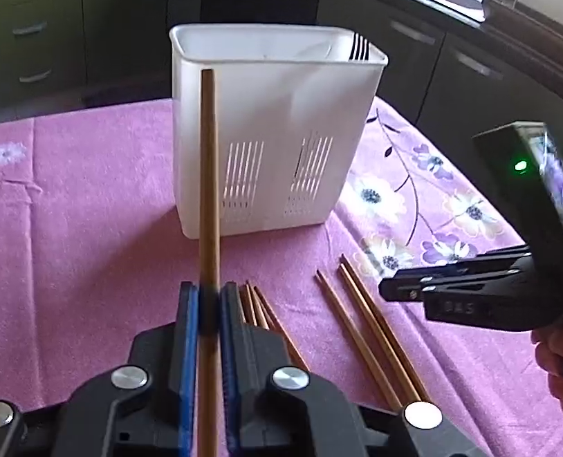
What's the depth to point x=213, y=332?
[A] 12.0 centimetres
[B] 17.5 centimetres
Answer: A
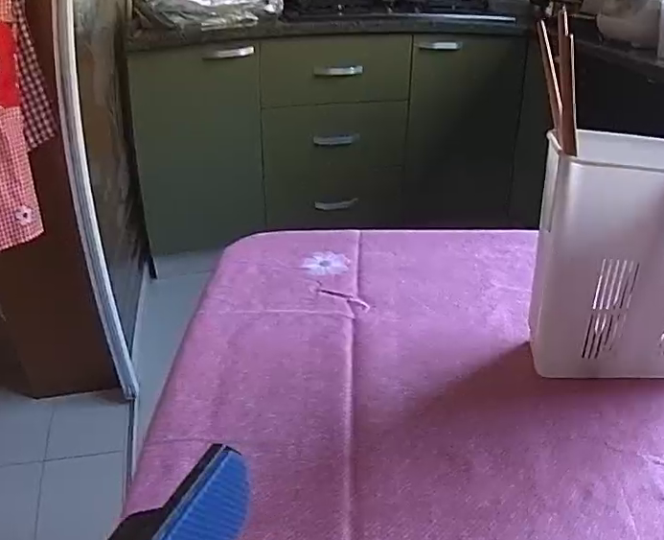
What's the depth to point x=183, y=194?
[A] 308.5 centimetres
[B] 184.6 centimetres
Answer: B
